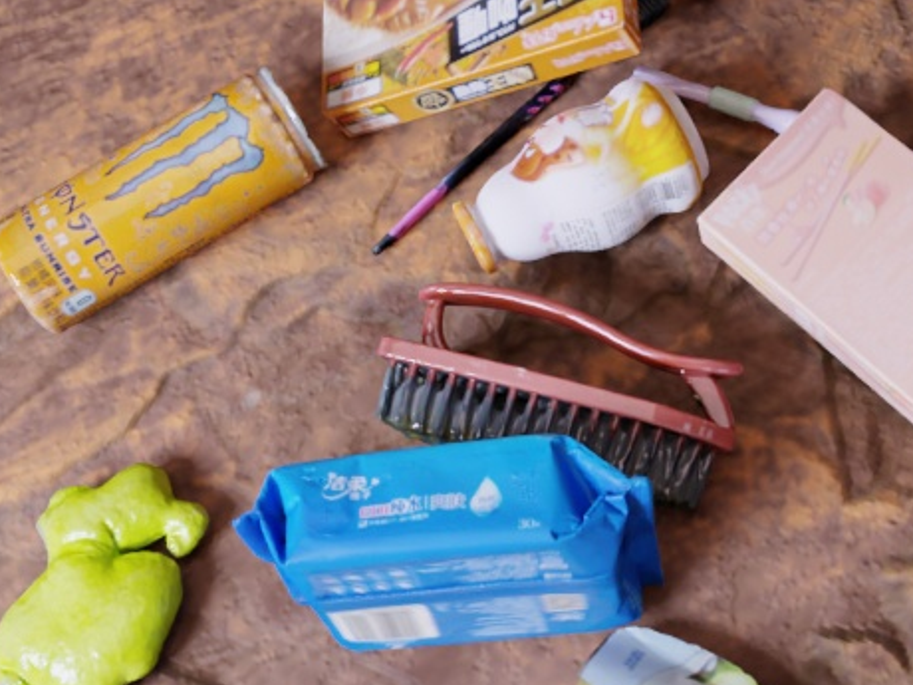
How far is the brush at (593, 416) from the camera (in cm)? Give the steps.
Edges: (379, 342), (734, 433)
Actual size parallel to the image plane ≈ 15.0 cm
Size in the image = √((734 − 379)² + (433 − 342)²) = 366 px
Focal length ≈ 1820 px
Depth = focal length × actual size ÷ size in the image = 1820 × 15.0 ÷ 366 = 74.6 cm
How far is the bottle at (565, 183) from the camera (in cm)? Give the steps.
Edges: (468, 243), (693, 125)
Actual size parallel to the image plane ≈ 11.1 cm
Size in the image = √((693 − 468)² + (243 − 125)²) = 254 px
Depth = focal length × actual size ÷ size in the image = 1820 × 11.1 ÷ 254 = 79.5 cm
